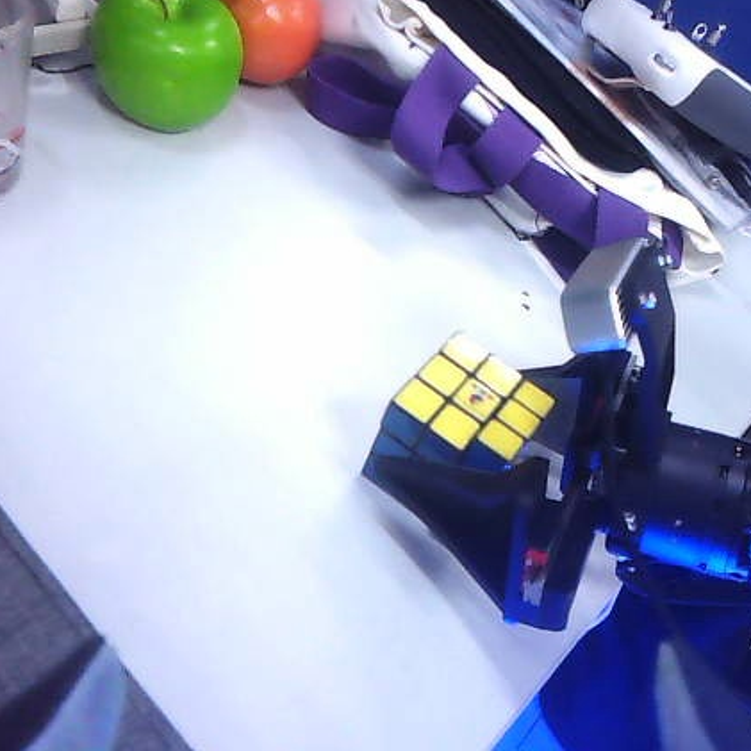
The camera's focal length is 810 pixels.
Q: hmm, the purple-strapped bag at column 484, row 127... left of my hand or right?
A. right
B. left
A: A.
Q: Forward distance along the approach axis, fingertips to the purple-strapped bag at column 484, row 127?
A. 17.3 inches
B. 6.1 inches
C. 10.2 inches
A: A.
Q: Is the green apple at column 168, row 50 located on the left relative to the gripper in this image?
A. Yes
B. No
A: A.
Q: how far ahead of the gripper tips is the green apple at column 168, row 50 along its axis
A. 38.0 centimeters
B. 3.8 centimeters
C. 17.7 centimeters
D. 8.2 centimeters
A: A.
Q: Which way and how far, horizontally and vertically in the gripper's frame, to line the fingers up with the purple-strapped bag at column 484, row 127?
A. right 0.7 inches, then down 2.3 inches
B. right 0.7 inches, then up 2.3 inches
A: A.
